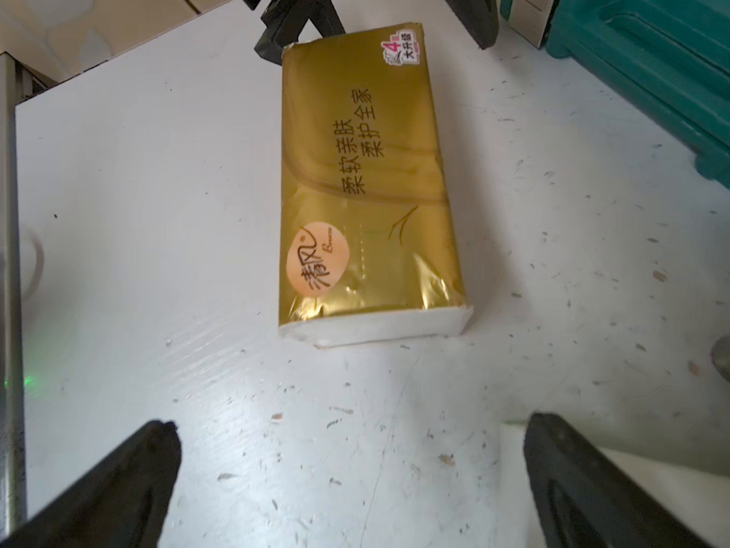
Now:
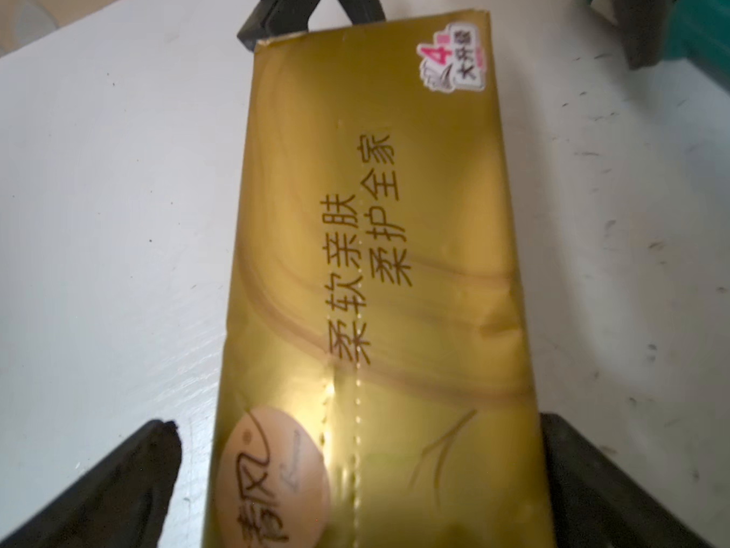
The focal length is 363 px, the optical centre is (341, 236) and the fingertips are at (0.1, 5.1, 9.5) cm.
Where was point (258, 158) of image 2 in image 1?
[292, 108]
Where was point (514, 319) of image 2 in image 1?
[437, 169]
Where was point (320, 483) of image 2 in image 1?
[343, 246]
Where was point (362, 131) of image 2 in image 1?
[352, 88]
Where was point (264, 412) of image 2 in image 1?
[310, 225]
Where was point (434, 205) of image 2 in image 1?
[394, 120]
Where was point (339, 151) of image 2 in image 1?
[340, 99]
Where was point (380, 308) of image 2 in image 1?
[368, 169]
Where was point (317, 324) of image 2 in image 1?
[335, 181]
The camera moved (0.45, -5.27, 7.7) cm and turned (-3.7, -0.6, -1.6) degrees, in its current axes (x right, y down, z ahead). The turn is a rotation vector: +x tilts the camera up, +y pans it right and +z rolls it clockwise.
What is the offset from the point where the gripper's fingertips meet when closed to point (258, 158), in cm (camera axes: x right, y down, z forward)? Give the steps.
Same point in image 1: (292, 108)
Lens distortion: small, but non-square pixels can throw off triangulation
Depth by eye ≈ 10.1 cm
Right of the camera ≈ -2.3 cm
Down from the camera ≈ -2.0 cm
Offset = (right, down, depth) - fingertips = (-2.3, -2.0, 10.1) - (0.1, 5.1, 9.5) = (-2.4, -7.1, 0.6) cm
If I closed now, would that point be between the fingertips? no
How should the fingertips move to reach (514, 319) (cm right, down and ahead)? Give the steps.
Same point in image 1: (437, 169)
Lens distortion: small, but non-square pixels can throw off triangulation
Depth by eye ≈ 7.7 cm
Right of the camera ≈ 3.6 cm
Down from the camera ≈ 1.6 cm
Offset = (right, down, depth) - fingertips = (3.6, 1.6, 7.7) - (0.1, 5.1, 9.5) = (3.5, -3.5, -1.8) cm
If I closed now, would that point be between the fingertips? no
